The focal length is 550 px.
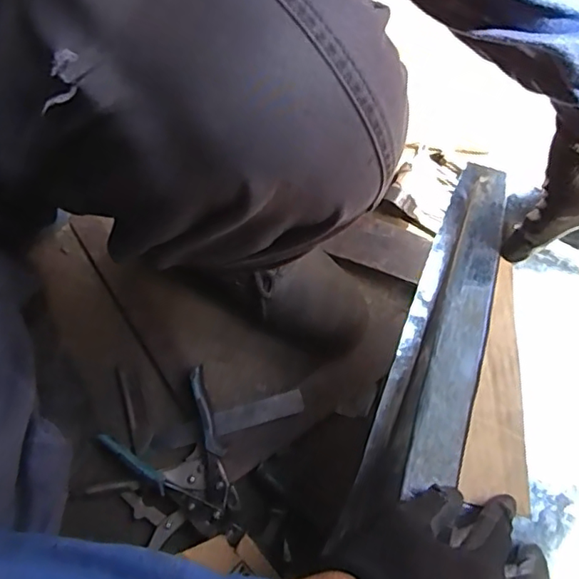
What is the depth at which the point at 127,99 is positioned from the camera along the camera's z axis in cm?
22.7

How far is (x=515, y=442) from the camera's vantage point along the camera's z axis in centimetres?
41.6

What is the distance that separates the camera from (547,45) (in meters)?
0.293

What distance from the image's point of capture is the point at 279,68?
0.206 metres

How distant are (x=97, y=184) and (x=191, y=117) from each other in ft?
0.304

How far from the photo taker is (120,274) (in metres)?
0.713

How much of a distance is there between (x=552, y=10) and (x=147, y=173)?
0.219 meters

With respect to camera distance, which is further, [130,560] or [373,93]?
[130,560]

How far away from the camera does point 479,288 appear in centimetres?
45.0

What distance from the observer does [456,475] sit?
410 mm

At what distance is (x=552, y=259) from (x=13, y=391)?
42.6 centimetres

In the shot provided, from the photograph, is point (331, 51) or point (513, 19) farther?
point (513, 19)

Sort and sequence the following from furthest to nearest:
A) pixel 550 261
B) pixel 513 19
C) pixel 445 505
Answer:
pixel 550 261 → pixel 445 505 → pixel 513 19

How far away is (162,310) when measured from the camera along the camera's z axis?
70.2 cm

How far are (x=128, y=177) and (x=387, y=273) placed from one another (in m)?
0.482

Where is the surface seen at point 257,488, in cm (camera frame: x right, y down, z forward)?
(-3.7, 23.0, 63.8)

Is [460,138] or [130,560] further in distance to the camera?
[460,138]

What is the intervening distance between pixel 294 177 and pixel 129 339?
0.526 m

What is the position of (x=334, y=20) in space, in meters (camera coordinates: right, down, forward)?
(0.017, -0.102, 0.209)

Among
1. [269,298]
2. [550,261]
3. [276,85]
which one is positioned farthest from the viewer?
[269,298]

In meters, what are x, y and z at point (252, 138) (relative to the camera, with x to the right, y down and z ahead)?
(-0.014, -0.058, 0.214)

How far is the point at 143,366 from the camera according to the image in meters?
0.687

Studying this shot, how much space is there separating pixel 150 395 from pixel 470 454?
1.329 ft
